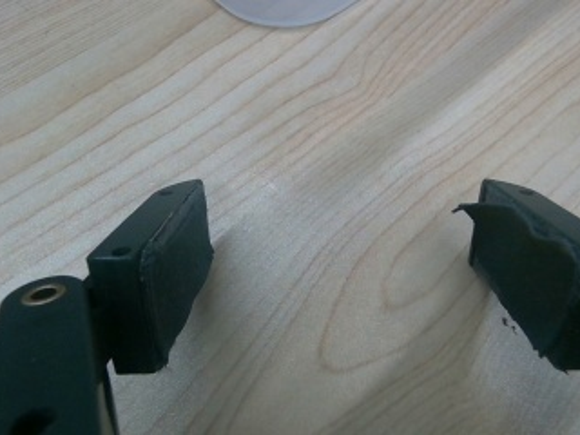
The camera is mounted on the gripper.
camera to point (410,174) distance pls Point (410,174) sits about 11.6 cm away.
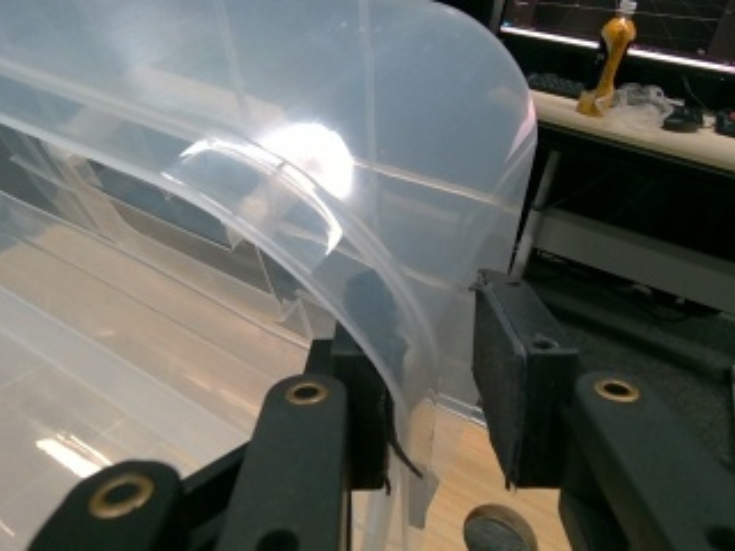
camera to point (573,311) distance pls Point (573,311) sits about 170.3 cm away.
